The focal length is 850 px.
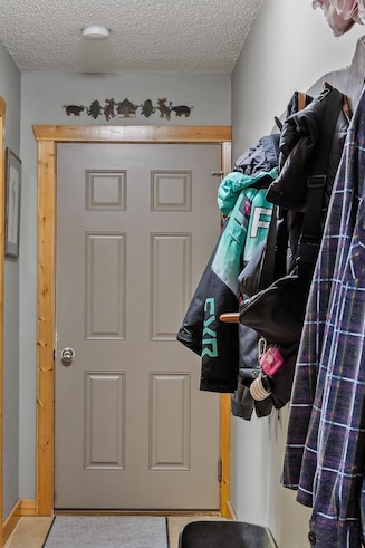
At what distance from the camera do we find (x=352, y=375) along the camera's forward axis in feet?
4.75

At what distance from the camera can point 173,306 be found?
15.1 ft

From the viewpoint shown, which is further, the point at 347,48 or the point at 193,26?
the point at 193,26

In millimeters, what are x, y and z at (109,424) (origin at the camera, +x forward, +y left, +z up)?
(4567, 392, -813)

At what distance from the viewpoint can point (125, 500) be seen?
4.57 metres

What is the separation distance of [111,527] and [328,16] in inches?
124

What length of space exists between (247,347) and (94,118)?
2358mm

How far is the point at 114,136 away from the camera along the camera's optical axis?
454 cm

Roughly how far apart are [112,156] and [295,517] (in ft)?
8.19

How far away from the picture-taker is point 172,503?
15.0ft

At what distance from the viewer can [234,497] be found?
4230 millimetres

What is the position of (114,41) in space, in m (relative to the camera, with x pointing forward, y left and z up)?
(3.98, 0.32, 1.09)

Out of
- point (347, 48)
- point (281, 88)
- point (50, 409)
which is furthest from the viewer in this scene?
point (50, 409)

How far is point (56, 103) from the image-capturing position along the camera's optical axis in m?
4.54

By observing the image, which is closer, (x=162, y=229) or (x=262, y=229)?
(x=262, y=229)

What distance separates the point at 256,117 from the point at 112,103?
1.23m

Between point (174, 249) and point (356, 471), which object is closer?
point (356, 471)

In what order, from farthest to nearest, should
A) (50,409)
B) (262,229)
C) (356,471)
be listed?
(50,409), (262,229), (356,471)

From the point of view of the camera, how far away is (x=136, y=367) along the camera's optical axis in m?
4.58

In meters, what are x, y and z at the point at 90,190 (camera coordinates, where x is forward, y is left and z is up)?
(4.58, 0.50, 0.45)

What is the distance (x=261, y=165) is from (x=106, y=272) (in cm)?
213

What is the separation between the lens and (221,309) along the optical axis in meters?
2.68

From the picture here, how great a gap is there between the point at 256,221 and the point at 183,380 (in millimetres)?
2281
